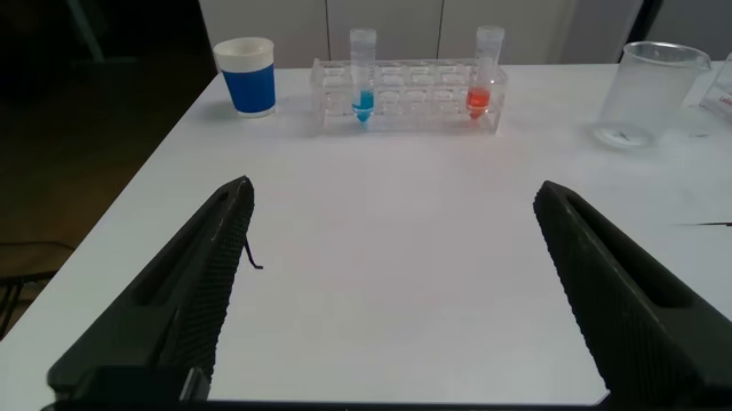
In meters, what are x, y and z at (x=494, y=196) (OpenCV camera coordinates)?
(0.140, -0.007, 0.382)

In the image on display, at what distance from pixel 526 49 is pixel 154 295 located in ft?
4.207

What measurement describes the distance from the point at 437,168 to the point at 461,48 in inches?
40.78

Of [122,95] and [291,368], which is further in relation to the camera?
[122,95]

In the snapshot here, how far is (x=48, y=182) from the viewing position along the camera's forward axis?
175.5 cm

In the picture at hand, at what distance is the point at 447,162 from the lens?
0.429 metres

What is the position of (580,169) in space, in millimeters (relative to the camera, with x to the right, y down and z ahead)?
(249, -39, 414)

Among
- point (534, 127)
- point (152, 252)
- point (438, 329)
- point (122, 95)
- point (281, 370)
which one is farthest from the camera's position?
point (122, 95)

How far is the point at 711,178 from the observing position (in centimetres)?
39.9

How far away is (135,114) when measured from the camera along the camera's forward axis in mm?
2272

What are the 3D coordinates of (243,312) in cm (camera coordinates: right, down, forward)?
(-9.0, 8.4, 28.6)

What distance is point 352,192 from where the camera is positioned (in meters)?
0.392

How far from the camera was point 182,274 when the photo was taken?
7.9 cm

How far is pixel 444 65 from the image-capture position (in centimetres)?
49.4

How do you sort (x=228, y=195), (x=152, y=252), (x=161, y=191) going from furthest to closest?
(x=161, y=191) > (x=152, y=252) > (x=228, y=195)

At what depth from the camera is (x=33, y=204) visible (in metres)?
1.627

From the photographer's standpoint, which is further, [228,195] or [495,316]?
[495,316]

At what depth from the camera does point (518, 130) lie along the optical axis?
480mm

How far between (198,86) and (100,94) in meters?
0.653

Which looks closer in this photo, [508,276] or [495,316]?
[495,316]

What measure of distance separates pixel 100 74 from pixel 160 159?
3.027 meters

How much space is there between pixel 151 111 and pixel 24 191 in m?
0.830

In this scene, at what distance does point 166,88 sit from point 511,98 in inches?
103.05
